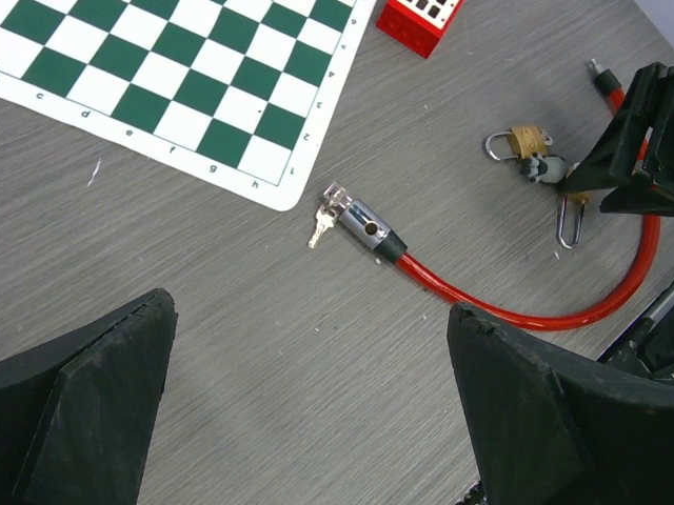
Question: Give me the difference in range between point 408,279 and point 578,387, the first being farther. No need to be exact.
Answer: About 32 cm.

Question: camera to point 122,364 distance pls
No need to be exact.
Answer: 11 cm from the camera.

Question: Give the depth of point 104,254 relative to the camera. No need to be exact.
Answer: Depth: 34 cm.

